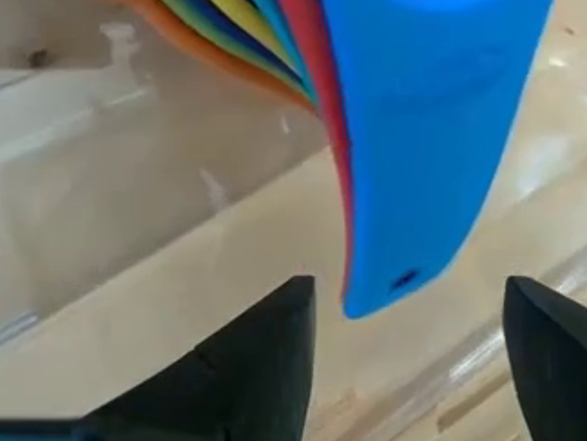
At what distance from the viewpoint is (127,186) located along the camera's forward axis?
163 millimetres

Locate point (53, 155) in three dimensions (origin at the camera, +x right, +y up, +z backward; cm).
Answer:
(-5.7, 1.6, -14.9)

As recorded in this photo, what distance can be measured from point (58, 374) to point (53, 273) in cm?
3.9

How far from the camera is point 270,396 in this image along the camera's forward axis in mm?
74

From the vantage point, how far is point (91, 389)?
0.197m

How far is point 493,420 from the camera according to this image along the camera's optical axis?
0.392 metres

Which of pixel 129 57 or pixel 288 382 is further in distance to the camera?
pixel 129 57

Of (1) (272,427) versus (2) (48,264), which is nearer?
(1) (272,427)

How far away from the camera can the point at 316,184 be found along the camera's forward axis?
0.196 meters

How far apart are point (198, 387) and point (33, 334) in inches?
4.95

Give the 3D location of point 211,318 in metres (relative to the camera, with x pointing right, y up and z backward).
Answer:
(-0.027, -0.033, -0.206)

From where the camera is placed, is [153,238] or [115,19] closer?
[115,19]

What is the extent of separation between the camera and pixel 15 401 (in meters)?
0.186

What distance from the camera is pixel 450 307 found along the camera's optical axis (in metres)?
0.282

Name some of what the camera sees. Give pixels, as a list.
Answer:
- blue cup [413, 53]

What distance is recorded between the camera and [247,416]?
6.5 cm

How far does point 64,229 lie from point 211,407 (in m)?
0.113

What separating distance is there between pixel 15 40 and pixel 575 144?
0.231 m
